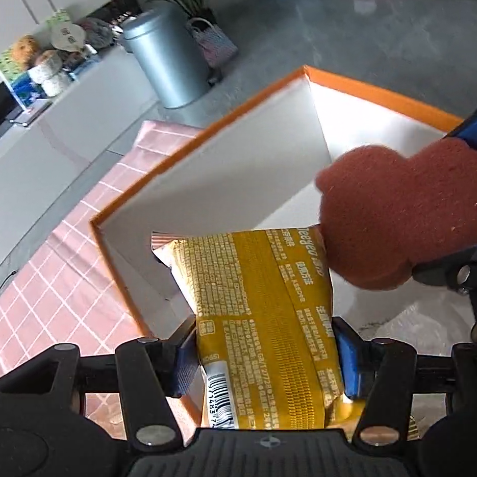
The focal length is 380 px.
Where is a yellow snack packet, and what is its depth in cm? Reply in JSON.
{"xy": [257, 290], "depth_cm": 13.2}
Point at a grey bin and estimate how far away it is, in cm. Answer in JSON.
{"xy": [166, 51], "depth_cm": 127.3}
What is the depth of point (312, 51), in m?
1.445
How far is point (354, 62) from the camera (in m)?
1.303
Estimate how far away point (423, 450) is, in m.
0.052
